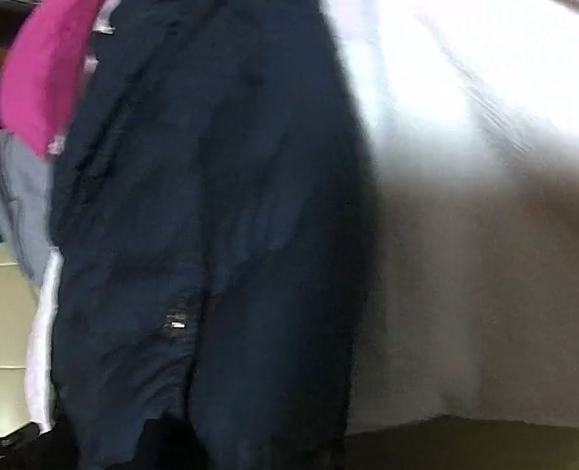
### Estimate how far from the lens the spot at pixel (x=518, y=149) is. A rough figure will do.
The camera is 9 cm from the spot at pixel (x=518, y=149).

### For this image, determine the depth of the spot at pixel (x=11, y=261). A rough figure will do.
I'd estimate 80 cm.

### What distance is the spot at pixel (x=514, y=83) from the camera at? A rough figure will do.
About 9 cm from the camera.

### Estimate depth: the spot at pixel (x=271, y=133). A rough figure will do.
It's roughly 14 cm from the lens.

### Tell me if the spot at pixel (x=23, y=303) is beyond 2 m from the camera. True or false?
False

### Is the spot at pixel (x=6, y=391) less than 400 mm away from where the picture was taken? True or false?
False

